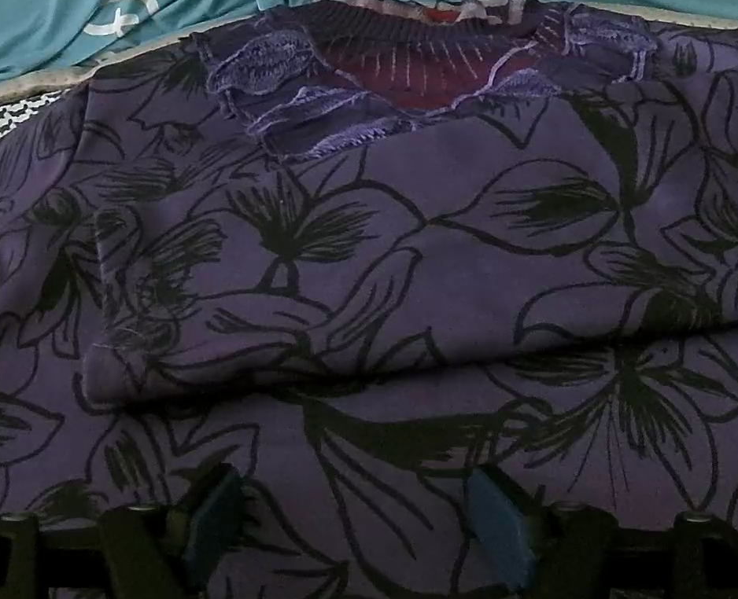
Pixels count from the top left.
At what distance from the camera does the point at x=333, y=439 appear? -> 17.7 centimeters.
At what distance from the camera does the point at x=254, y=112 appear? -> 30.4 centimeters.
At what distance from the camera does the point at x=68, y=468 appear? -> 17.7 centimeters.
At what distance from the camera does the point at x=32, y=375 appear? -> 21.3 centimeters.
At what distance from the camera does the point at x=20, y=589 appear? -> 6.1 centimeters.
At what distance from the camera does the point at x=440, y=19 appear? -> 32.4 centimeters.
